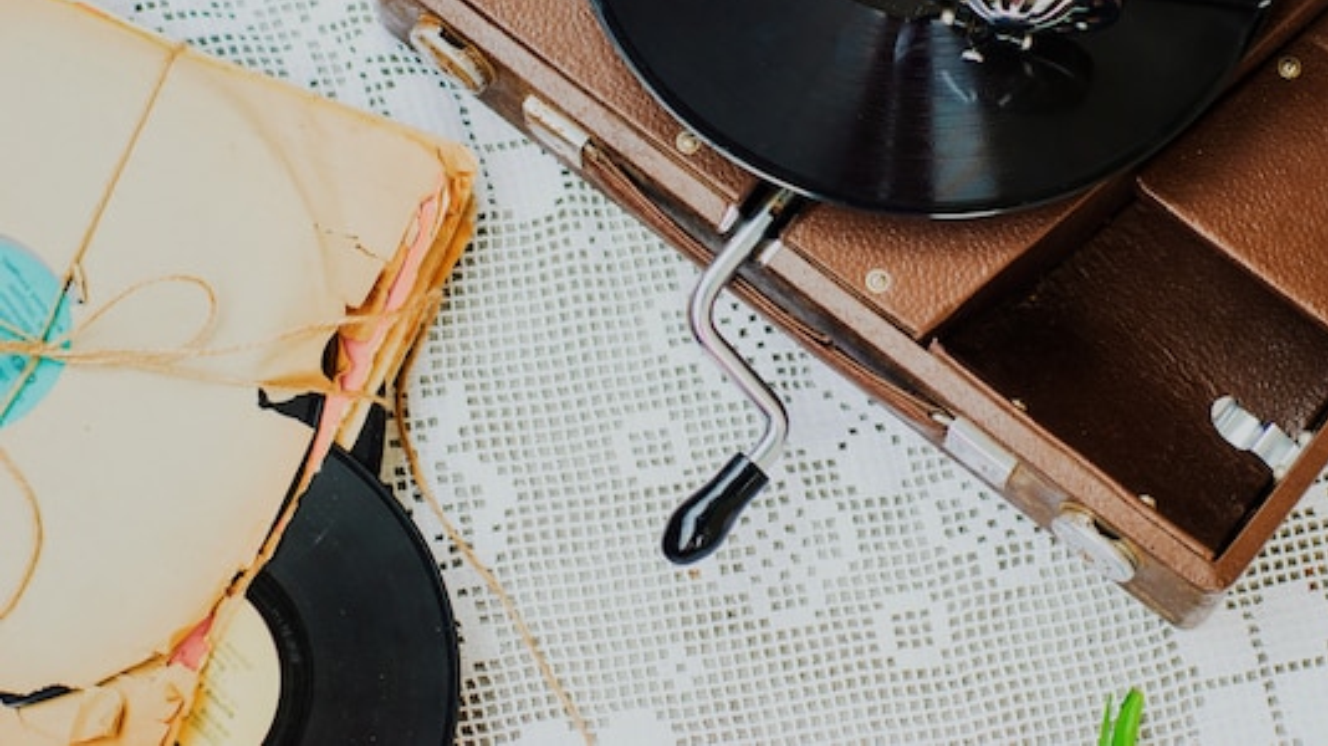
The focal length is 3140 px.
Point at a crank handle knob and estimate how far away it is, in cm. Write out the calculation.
Pixel: (712, 511)
Opposite edges: (670, 558), (754, 466)
Size in the image = √((754 − 670)² + (558 − 466)²) = 125 px
Physical size ≈ 4.6 cm
Distance = focal length × physical size ÷ size in the image = 3140 × 4.6 ÷ 125 = 115.6 cm
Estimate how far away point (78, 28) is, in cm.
119.4
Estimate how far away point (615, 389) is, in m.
1.226
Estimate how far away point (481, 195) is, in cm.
123.8
